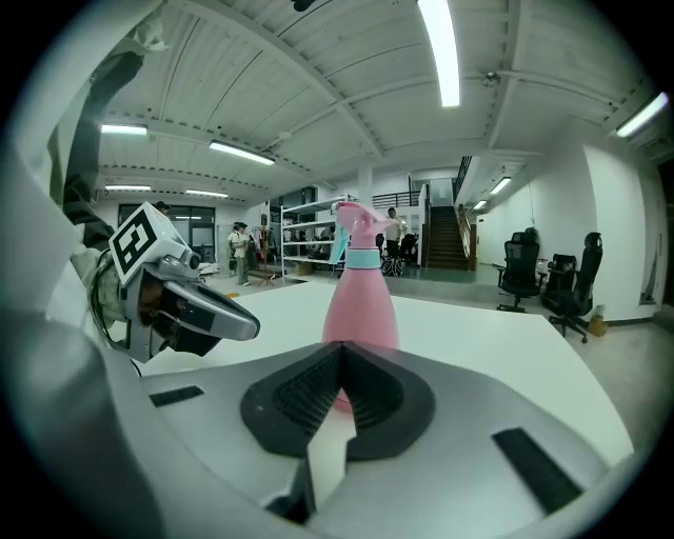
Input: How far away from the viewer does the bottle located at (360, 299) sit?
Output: about 0.113 m
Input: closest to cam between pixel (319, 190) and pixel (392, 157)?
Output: pixel (392, 157)
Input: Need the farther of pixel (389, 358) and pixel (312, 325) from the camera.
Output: pixel (312, 325)
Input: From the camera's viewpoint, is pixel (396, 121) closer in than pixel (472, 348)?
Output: no
